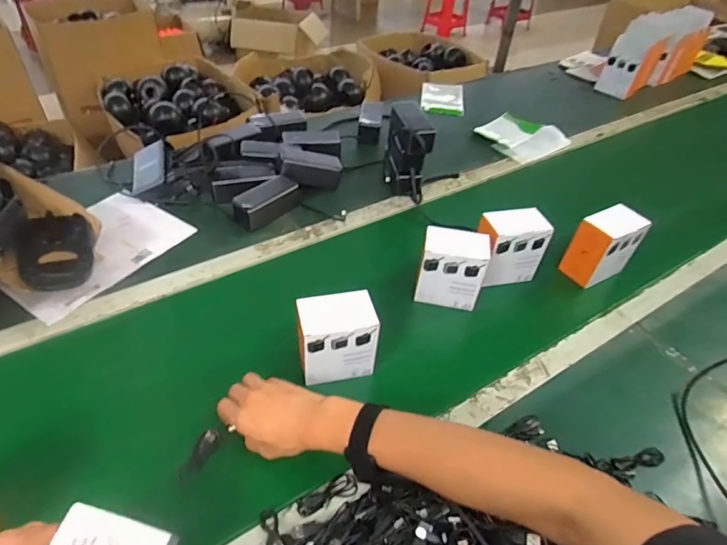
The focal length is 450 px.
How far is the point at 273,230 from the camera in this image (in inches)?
33.45

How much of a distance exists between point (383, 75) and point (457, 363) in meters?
1.732

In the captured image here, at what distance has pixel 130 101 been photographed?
1771mm

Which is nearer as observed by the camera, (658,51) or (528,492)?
(528,492)

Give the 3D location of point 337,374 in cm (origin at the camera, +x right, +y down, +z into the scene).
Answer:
(-3.7, 14.1, 61.8)

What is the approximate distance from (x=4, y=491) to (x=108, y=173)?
1.990ft

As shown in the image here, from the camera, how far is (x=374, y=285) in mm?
864

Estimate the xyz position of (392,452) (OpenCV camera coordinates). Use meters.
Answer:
(0.026, 0.172, 0.425)

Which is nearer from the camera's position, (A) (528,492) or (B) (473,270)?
(A) (528,492)

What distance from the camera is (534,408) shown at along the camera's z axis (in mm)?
609

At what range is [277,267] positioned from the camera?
0.862 m

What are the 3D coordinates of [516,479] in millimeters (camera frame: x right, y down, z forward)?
(124, 170, 370)

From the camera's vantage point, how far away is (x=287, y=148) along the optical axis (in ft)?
3.176

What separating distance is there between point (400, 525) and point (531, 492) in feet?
0.496

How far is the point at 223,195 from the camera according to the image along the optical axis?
2.876 ft

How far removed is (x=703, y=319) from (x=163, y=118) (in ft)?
5.478

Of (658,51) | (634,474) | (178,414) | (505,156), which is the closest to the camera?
(634,474)

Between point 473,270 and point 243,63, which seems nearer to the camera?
point 473,270

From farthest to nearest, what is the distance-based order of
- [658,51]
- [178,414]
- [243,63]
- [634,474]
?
1. [243,63]
2. [658,51]
3. [178,414]
4. [634,474]

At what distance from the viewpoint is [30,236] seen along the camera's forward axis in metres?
0.660

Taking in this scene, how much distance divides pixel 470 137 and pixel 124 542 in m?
1.067

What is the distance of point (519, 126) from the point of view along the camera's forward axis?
1221 mm

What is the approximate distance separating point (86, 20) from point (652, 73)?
87.89 inches
